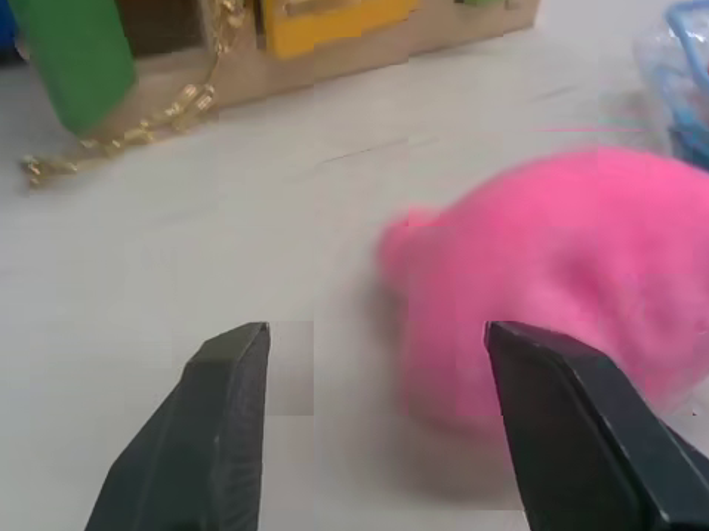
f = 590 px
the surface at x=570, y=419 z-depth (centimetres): 7
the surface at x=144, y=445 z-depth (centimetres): 6
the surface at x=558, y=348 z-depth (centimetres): 8
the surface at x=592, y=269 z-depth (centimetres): 12
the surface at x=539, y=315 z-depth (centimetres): 12
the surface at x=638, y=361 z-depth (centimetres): 12
